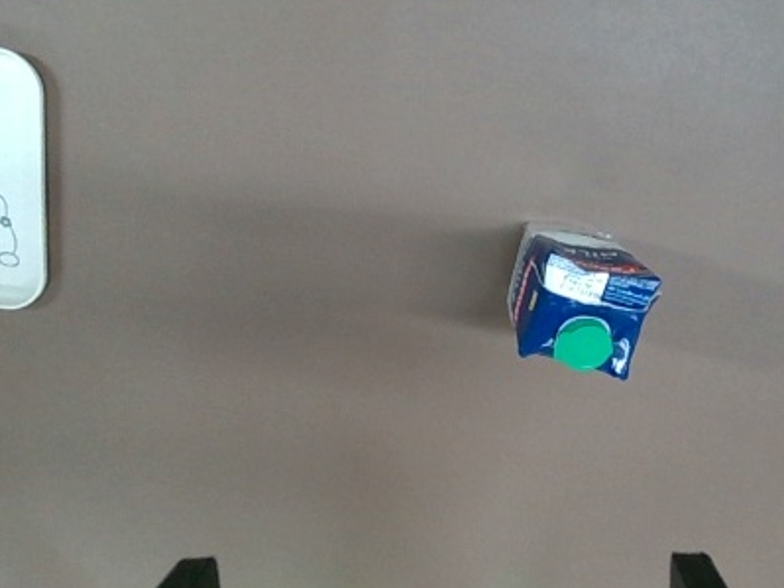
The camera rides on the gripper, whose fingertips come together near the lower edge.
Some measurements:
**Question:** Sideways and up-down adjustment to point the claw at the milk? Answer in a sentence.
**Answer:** In the plane at right angles to the fingers, the tool must move to align with the milk by 6.4 cm to the right and 2.0 cm up.

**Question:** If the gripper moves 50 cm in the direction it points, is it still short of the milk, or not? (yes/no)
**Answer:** No.

